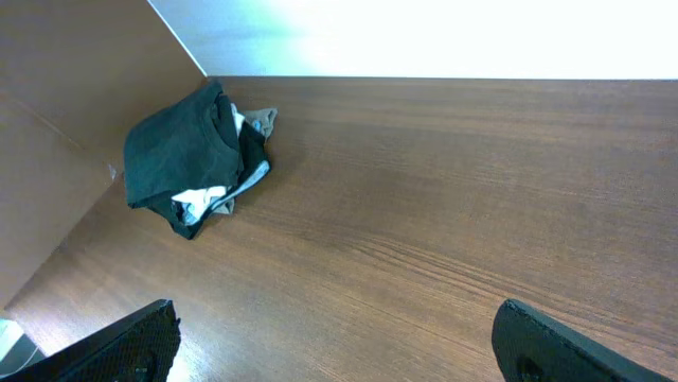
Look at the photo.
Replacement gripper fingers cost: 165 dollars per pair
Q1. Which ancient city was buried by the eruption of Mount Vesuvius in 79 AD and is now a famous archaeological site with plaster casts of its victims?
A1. That city was Pompeii, in what is now Italy.

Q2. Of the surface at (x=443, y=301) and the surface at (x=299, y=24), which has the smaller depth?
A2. surface at (x=443, y=301)

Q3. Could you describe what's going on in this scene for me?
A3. A crumpled or folded bundle of dark fabric, with some white and light blue showing, rests on a brown wood-grain surface near a brown side panel. Two black gripper fingers reach in from the bottom corners, and a bright white area runs along the top. The rest of the surface is mostly empty.

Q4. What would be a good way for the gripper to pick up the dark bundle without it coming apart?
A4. Close the fingers gently around the whole bundle and lift it slowly so that the layers stay together.

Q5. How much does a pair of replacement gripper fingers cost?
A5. 165 dollars per pair

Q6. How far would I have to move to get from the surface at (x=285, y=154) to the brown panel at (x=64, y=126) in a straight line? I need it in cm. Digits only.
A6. 56.7

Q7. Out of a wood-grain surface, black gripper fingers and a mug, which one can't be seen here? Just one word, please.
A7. Mug

